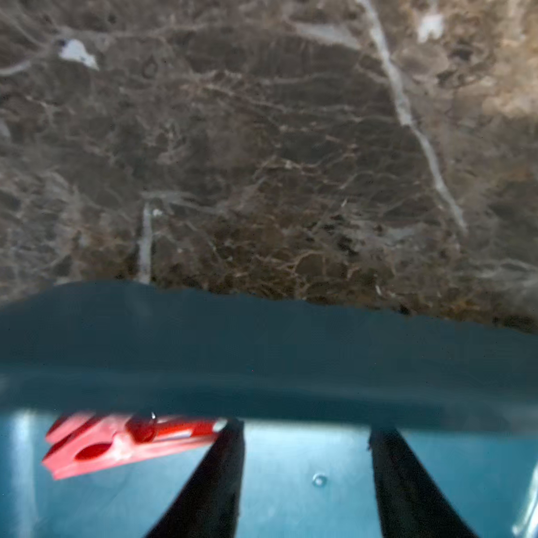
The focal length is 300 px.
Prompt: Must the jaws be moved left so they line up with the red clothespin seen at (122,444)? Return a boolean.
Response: True

